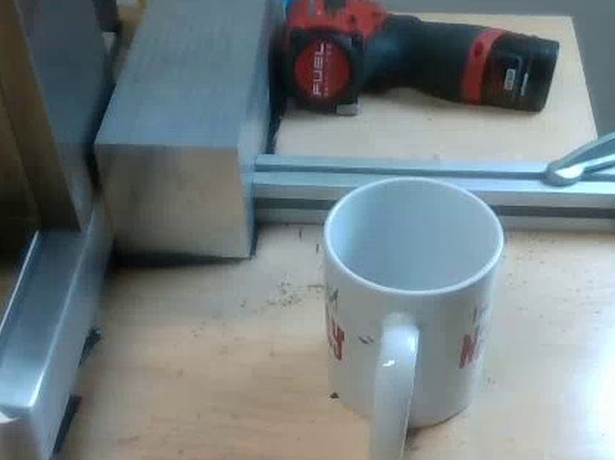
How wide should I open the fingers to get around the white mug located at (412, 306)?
approximately 7.5cm
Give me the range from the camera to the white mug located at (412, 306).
approximately 38.6cm
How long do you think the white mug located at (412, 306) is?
approximately 12.3cm
